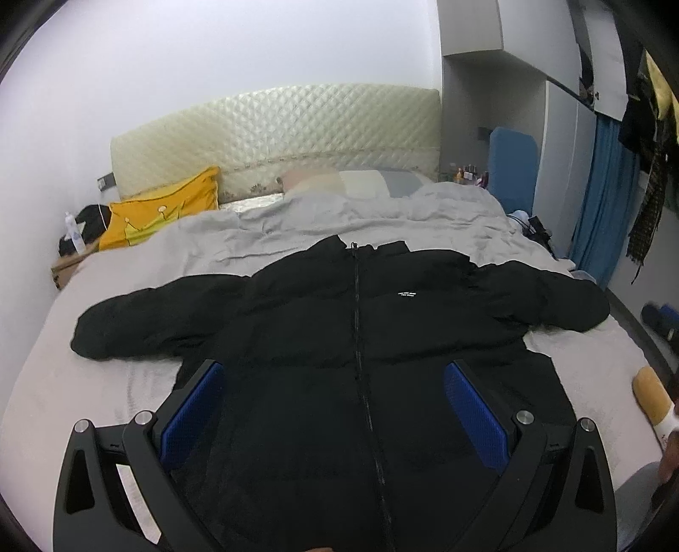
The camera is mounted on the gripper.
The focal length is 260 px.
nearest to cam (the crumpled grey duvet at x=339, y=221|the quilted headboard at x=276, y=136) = The crumpled grey duvet
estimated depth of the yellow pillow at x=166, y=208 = 95 cm
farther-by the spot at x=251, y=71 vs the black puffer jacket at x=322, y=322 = 47 cm
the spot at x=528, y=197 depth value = 102 cm
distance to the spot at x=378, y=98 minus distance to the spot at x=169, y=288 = 55 cm
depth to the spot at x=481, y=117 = 116 cm
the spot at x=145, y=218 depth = 91 cm
